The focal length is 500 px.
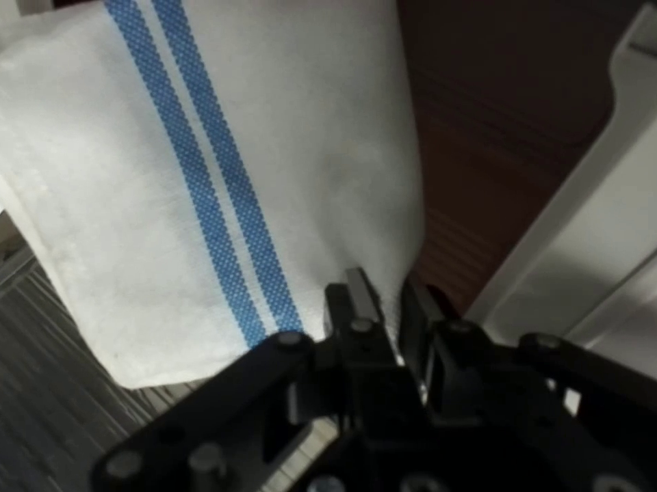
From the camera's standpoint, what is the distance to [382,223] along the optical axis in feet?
0.573

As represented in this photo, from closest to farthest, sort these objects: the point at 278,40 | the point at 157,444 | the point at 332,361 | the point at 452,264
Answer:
1. the point at 157,444
2. the point at 332,361
3. the point at 278,40
4. the point at 452,264

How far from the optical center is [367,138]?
17.3 cm

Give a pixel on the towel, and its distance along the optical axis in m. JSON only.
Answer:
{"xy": [123, 198], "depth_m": 0.175}

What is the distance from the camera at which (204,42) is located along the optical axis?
6.32 inches

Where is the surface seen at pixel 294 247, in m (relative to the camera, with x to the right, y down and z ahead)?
(-0.012, 0.000, 0.178)

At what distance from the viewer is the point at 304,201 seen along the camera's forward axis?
17.5 centimetres

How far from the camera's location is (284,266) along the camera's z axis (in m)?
0.180

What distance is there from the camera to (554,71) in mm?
375

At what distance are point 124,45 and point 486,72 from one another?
0.311 meters

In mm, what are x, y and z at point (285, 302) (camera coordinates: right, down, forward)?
(-16, 21, 182)

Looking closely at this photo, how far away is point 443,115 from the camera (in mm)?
430

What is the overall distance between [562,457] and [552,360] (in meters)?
0.044

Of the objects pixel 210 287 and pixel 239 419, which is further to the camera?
pixel 210 287

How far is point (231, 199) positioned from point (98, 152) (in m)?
0.049

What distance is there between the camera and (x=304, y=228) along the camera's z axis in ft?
0.578

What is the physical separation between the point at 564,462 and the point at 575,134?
35.9 cm

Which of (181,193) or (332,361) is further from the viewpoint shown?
(181,193)
